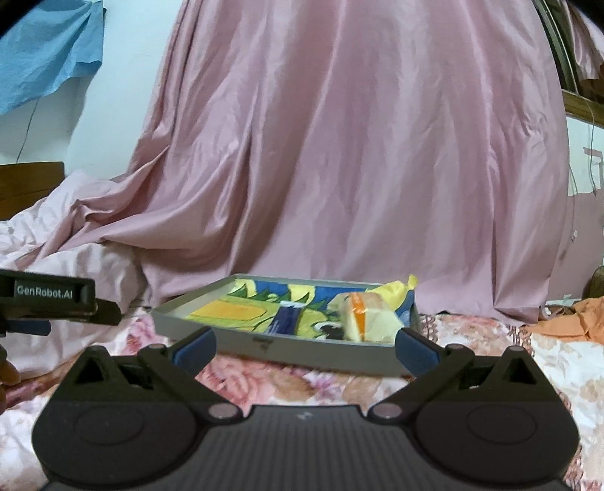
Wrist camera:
how far past the spot at pixel (405,457) is the spot at pixel (294,76), depth-wise
(in m) Leave out the unit.
0.466
what is distance of the spot at pixel (479,242) to the camera
(in m) Leave out the unit.
0.550
Looking at this photo, is the spot at pixel (179,288) farther from the camera than the spot at pixel (394,380)?
Yes.
Estimate the camera's range to the spot at pixel (473,377). (in m) Leave out the unit.
0.073
I'd like to know the distance between the spot at pixel (179,288) and the spot at pixel (405,457). (in m) Leave out the unit.
0.557
